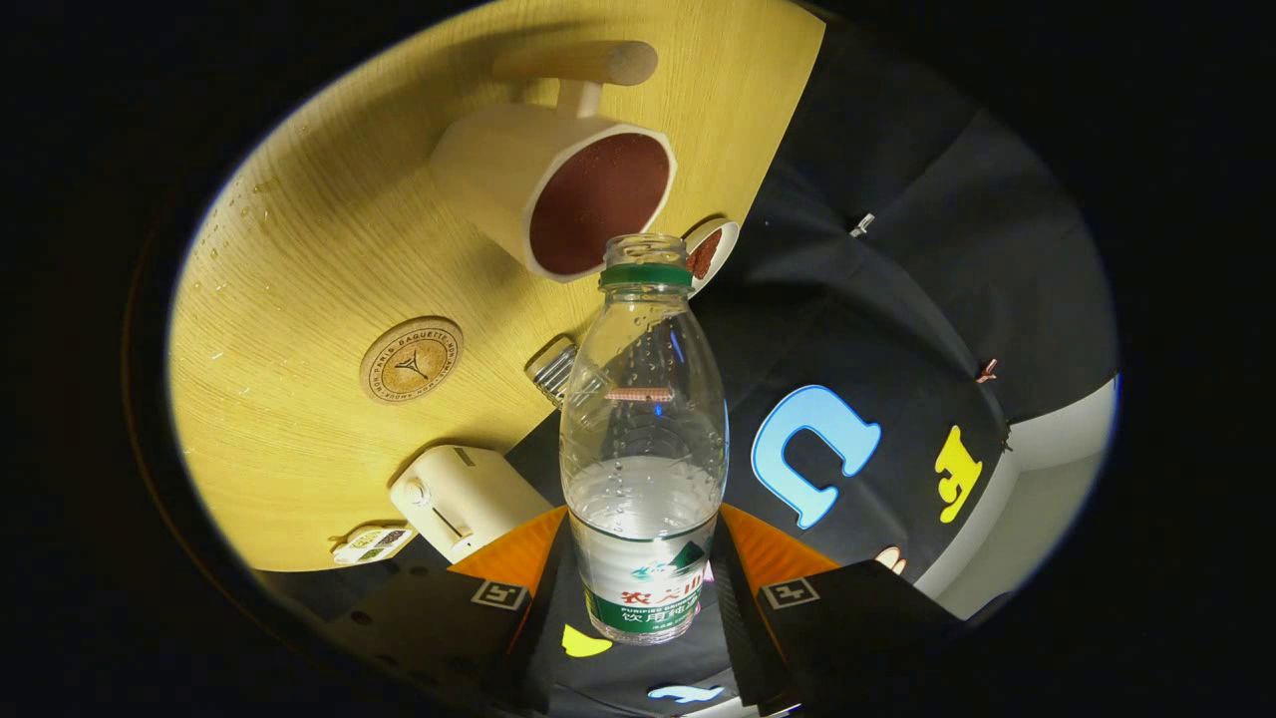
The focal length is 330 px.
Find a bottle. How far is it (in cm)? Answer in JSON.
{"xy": [643, 439], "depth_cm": 9.6}
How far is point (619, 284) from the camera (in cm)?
10.1
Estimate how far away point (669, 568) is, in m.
0.097
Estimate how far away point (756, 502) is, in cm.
61.5
